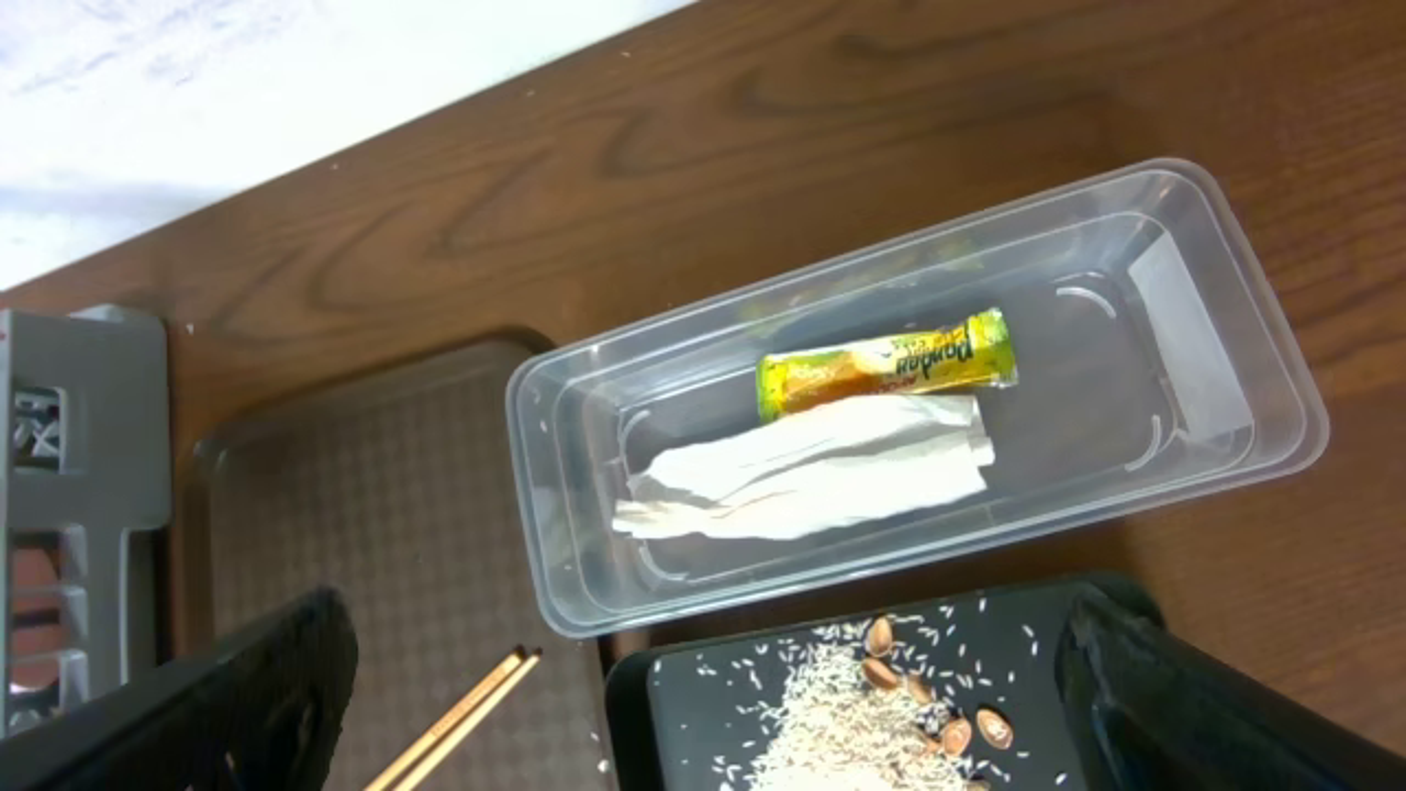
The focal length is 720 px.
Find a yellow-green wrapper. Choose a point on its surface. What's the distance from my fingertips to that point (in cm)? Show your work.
Where the fingertips would meet: pixel (695, 654), depth ≈ 9.5 cm
Yellow-green wrapper: pixel (958, 354), depth ≈ 36.4 cm
Forward = object depth - fingertip depth = 36.4 - 9.5 = 26.9 cm
Right of the fingertips ≈ 13.4 cm
Down from the fingertips ≈ -5.4 cm
Straight-line distance = sqrt(forward^2 + right^2 + down^2) = sqrt(26.9^2 + 13.4^2 + (-5.4)^2) = 30.5 cm
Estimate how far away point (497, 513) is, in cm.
44.5
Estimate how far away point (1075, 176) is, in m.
0.386
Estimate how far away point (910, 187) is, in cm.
41.0
